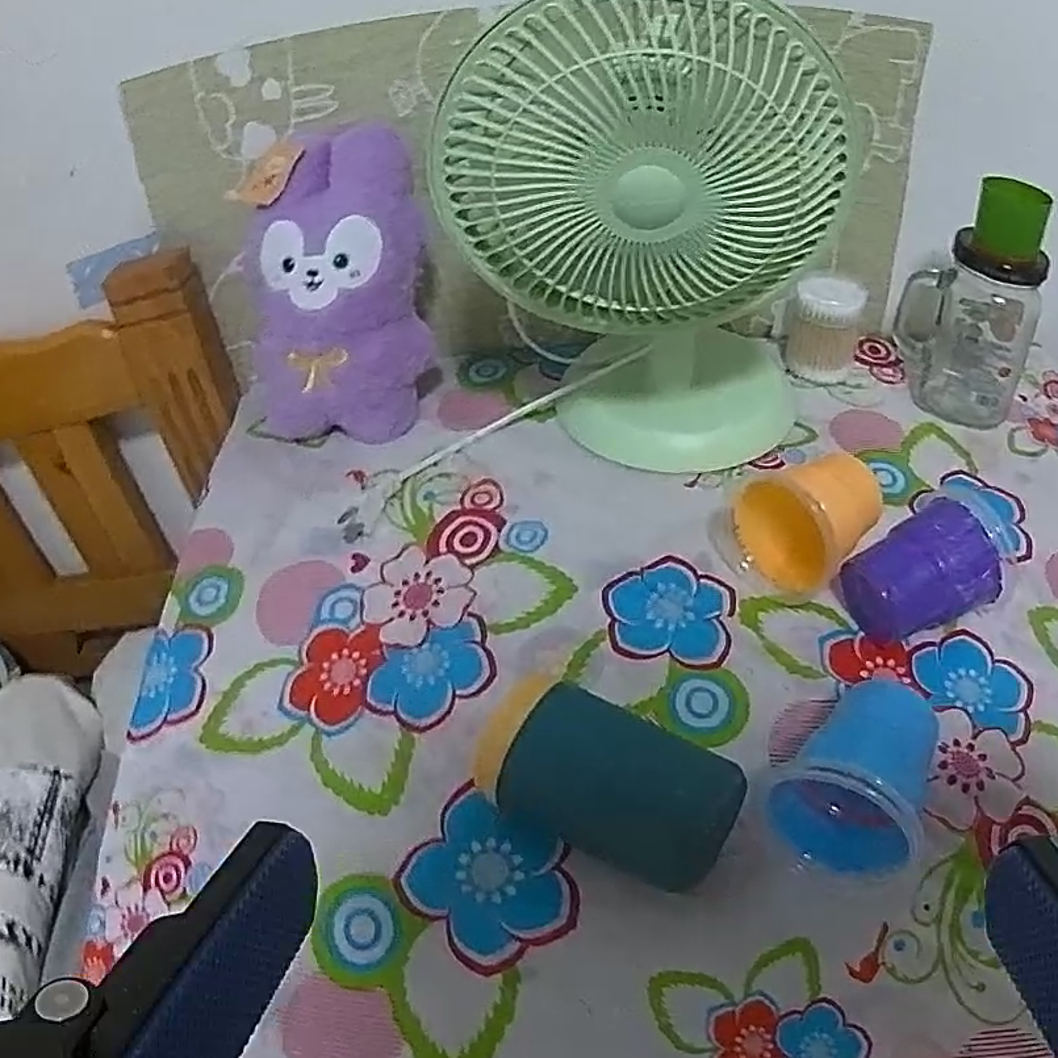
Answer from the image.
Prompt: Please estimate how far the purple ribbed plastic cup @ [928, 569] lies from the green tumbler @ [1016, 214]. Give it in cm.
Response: 27.0cm

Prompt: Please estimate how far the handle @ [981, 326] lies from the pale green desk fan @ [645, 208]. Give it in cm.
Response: 29.0cm

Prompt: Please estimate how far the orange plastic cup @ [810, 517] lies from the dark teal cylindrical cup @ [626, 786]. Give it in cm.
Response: 19.5cm

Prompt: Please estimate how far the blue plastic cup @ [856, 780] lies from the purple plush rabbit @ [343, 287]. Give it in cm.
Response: 44.2cm

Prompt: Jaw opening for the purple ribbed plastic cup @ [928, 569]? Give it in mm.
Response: 60mm

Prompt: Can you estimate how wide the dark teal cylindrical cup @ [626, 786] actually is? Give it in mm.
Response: 66mm

